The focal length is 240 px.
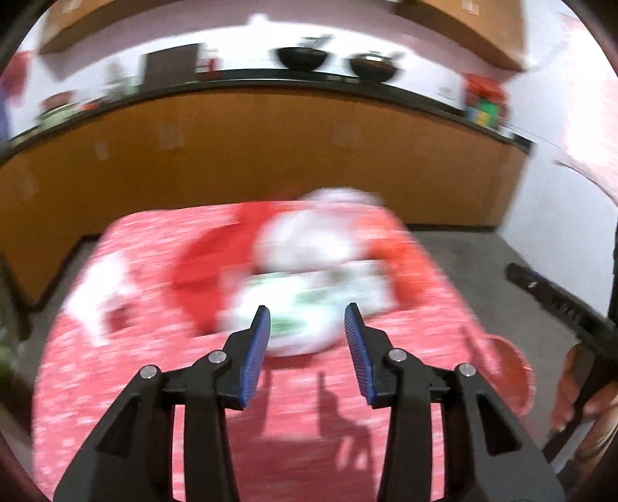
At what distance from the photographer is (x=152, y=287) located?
24.1 cm

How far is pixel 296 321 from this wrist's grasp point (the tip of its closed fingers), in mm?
35

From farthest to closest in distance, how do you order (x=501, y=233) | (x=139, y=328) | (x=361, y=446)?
1. (x=501, y=233)
2. (x=139, y=328)
3. (x=361, y=446)

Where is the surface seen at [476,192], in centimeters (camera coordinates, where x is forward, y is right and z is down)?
(124.1, 109.5, -38.8)

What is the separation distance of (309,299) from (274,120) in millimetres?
905

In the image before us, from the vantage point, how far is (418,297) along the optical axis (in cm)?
27.5

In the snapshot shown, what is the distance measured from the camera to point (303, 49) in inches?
30.86

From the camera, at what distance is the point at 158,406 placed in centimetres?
4.8

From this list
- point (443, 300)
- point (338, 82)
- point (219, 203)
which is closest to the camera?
point (443, 300)

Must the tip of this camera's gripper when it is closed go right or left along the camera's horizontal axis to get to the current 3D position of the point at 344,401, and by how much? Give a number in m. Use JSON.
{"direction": "right", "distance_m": 0.030}

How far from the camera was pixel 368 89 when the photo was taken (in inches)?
32.39

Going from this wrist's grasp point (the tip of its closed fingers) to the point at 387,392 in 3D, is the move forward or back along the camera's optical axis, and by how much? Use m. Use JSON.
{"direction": "back", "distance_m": 0.072}

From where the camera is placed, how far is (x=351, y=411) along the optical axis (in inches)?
6.39

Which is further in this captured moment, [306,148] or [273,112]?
[306,148]

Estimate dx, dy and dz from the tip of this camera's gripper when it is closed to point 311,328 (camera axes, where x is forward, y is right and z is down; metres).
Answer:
(0.032, 0.002, 0.020)

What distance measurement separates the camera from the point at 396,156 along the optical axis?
1.04 m

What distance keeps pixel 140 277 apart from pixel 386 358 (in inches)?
11.80

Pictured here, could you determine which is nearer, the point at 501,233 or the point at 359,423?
the point at 359,423

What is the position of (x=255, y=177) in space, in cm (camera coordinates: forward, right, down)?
(99.9, -23.7, -32.9)

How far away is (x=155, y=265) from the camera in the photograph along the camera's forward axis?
27.1cm

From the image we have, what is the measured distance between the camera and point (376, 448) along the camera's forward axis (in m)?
0.13

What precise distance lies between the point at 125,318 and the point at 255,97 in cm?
90.4

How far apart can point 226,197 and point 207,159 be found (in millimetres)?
201

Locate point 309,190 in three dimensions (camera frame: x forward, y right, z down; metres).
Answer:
(1.093, 0.006, -0.283)

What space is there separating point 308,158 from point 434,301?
87.7cm

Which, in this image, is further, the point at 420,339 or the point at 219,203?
the point at 219,203

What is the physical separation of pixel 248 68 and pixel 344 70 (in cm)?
59.1
